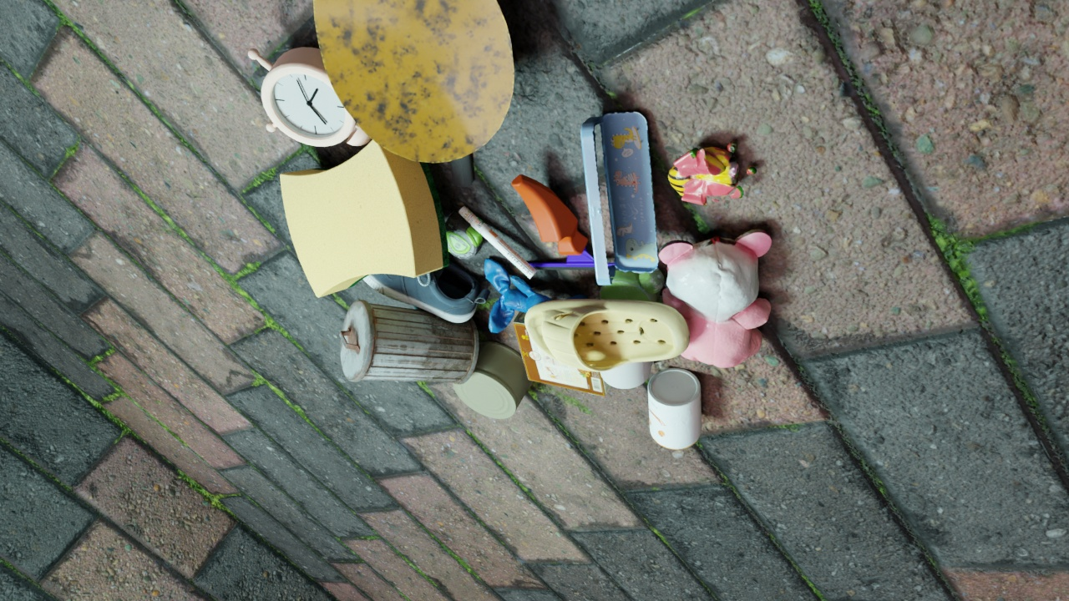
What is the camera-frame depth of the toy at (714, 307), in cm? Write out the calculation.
Opposite edges: (716, 238), (716, 367)
Physical size parallel to the image plane ~ 16.9 cm
Size in the image = 367 - 238 = 129 px
Focal length ~ 770 px
Distance = focal length * physical size / size in the image = 770 * 16.9 / 129 = 100.9 cm
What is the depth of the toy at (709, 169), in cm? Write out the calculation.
Opposite edges: (668, 181), (739, 168)
Physical size parallel to the image plane ~ 8.6 cm
Size in the image = sqrt((739 - 668)**2 + (181 - 168)**2) = 72 px
Distance = focal length * physical size / size in the image = 770 * 8.6 / 72 = 92.0 cm
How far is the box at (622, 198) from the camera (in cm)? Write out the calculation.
Opposite edges: (612, 112), (628, 271)
Physical size parallel to the image plane ~ 19.5 cm
Size in the image = sqrt((628 - 612)**2 + (271 - 112)**2) = 160 px
Distance = focal length * physical size / size in the image = 770 * 19.5 / 160 = 93.8 cm
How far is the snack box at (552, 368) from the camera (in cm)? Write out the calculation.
Opposite edges: (514, 332), (605, 393)
Physical size parallel to the image plane ~ 17.8 cm
Size in the image = sqrt((605 - 514)**2 + (393 - 332)**2) = 110 px
Distance = focal length * physical size / size in the image = 770 * 17.8 / 110 = 124.6 cm
